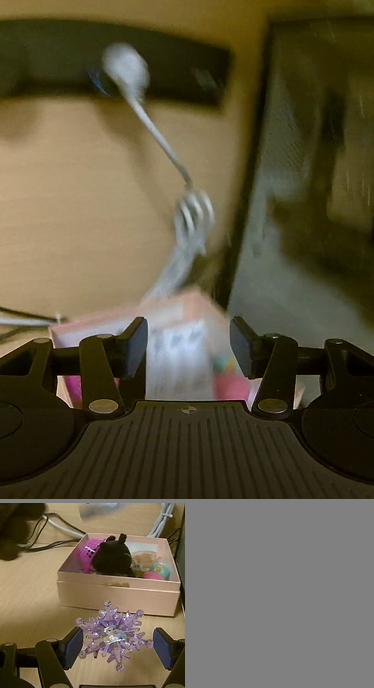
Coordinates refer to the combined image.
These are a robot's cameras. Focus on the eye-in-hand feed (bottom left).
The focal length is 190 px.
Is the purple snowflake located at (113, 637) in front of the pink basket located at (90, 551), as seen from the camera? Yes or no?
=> yes
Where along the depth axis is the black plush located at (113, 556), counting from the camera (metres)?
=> It's roughly 0.359 metres from the lens.
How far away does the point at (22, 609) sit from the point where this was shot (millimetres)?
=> I'd say 327 millimetres.
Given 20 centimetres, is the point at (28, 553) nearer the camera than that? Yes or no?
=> no
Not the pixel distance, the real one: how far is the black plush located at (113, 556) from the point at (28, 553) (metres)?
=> Roughly 0.271 metres.
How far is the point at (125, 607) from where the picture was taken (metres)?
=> Its depth is about 0.314 metres.
